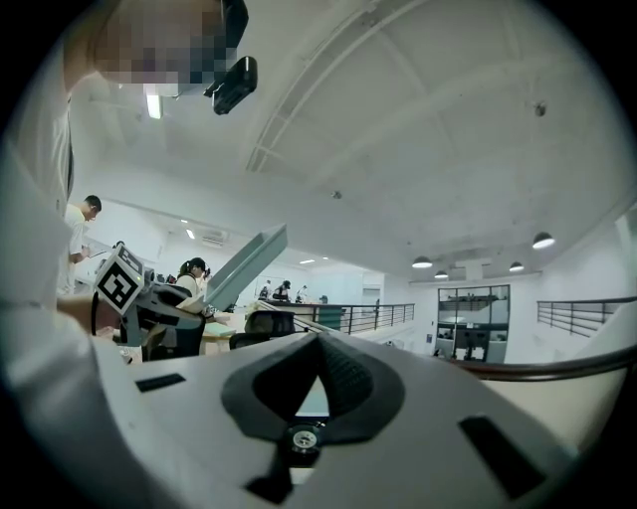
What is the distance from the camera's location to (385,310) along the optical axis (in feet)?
16.713

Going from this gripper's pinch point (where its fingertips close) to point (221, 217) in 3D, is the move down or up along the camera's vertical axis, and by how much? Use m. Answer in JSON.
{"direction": "up", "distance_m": 0.703}

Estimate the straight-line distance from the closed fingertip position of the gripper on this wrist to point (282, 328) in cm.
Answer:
90.6

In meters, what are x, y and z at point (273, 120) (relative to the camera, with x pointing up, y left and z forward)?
(1.755, 0.602, 1.509)

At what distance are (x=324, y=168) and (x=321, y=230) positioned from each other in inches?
51.17

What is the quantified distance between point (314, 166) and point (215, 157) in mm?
1863

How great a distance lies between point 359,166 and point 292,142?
1284 mm

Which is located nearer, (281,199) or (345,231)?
(281,199)

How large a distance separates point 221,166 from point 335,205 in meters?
2.607

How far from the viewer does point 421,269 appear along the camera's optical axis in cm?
561.1

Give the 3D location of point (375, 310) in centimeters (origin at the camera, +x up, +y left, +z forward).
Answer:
(-189.9, -194.2, 487.9)

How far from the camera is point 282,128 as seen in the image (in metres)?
1.658

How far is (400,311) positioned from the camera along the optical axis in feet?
17.952

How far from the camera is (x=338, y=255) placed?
3.589 m

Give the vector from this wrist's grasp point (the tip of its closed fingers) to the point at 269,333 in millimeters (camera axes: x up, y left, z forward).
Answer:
(-415, 298, 719)

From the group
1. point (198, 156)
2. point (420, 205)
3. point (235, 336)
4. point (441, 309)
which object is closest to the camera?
point (235, 336)

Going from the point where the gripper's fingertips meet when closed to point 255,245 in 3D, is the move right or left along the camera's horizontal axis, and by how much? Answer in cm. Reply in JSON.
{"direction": "left", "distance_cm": 16.7}

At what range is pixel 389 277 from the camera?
534.1 centimetres

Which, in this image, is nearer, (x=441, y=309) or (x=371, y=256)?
(x=371, y=256)

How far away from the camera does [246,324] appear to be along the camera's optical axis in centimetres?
81.4

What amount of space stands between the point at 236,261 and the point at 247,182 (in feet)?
9.045

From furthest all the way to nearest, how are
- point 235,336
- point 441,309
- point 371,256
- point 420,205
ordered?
point 441,309
point 371,256
point 420,205
point 235,336

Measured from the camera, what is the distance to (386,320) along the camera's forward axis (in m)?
5.041

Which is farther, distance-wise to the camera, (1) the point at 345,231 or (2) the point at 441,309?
(2) the point at 441,309

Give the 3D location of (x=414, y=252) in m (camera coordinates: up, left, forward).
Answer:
(0.165, -3.791, 5.440)

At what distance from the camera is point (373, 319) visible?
190.17 inches

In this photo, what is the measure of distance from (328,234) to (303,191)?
111.9cm
